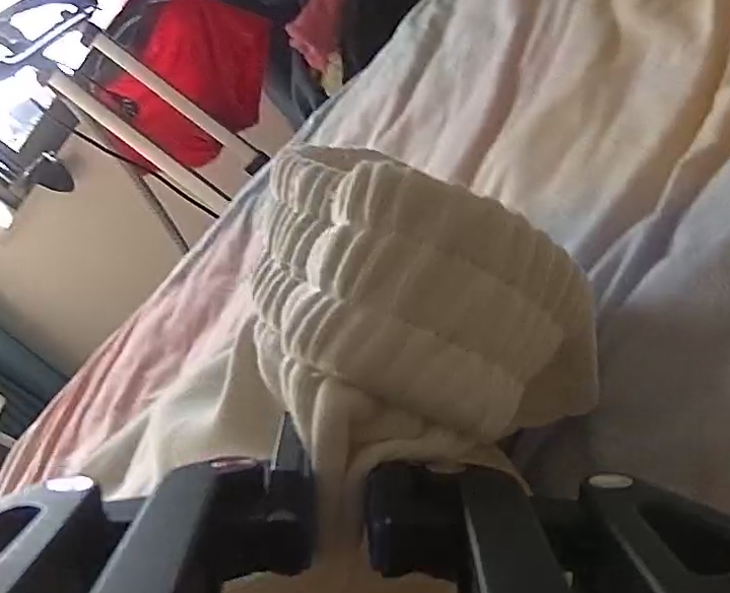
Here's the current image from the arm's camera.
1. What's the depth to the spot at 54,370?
199.8cm
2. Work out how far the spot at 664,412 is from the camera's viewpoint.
20.8cm
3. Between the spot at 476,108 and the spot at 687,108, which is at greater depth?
the spot at 476,108
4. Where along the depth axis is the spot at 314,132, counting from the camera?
67.9cm
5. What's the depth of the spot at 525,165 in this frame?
36.0cm
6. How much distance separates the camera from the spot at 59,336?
200.2cm
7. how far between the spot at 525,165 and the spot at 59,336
189.8cm
